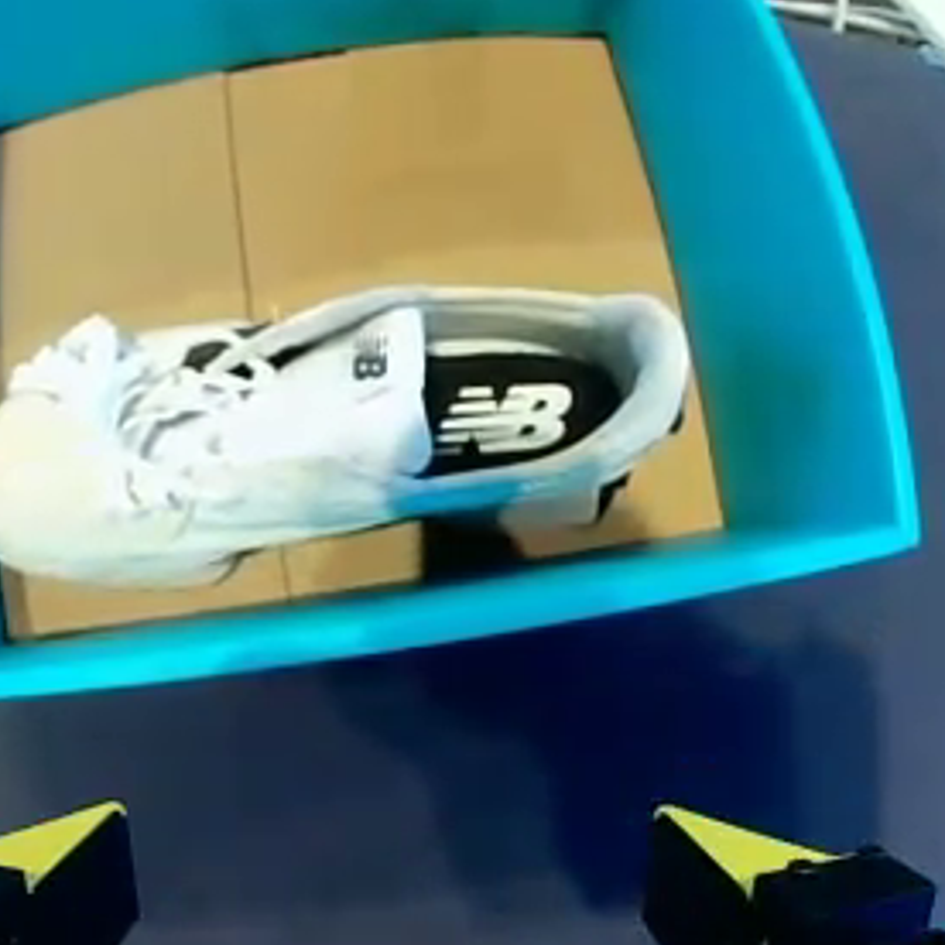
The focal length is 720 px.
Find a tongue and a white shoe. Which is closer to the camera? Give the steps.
Tongue: at (340, 402), depth: about 21.2 cm
White shoe: at (145, 460), depth: about 23.8 cm
Compare the depths: 21.2 < 23.8
Closer: tongue
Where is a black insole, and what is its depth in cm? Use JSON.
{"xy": [501, 409], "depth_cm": 28.1}
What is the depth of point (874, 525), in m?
0.205
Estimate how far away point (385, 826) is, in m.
0.328
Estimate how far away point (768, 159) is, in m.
0.219
